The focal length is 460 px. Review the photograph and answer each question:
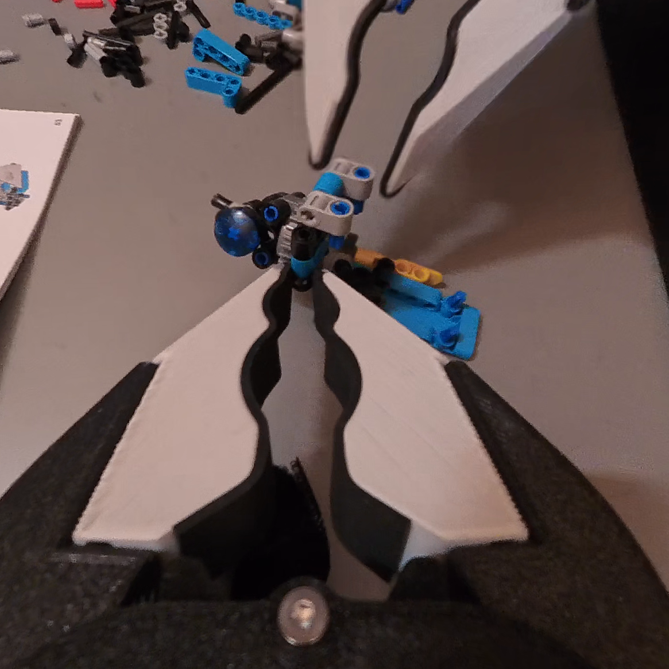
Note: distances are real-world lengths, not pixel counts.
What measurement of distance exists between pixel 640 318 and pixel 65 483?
0.224 m

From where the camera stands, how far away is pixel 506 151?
244mm

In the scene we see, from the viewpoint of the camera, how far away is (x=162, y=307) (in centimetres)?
18.9

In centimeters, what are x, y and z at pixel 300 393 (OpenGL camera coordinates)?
(-1.4, -2.1, -18.0)

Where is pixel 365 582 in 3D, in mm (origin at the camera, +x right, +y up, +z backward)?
(9, -80, -156)

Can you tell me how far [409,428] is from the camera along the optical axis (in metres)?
0.082

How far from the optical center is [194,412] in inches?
3.25

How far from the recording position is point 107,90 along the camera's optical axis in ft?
0.776

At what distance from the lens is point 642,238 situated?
228mm

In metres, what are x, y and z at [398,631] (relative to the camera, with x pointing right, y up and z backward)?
(0.007, -0.032, -0.052)

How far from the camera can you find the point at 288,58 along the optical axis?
0.253 meters

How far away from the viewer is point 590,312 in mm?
208

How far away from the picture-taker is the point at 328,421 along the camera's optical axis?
17.7 centimetres

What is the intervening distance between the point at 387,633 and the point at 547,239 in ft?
0.688
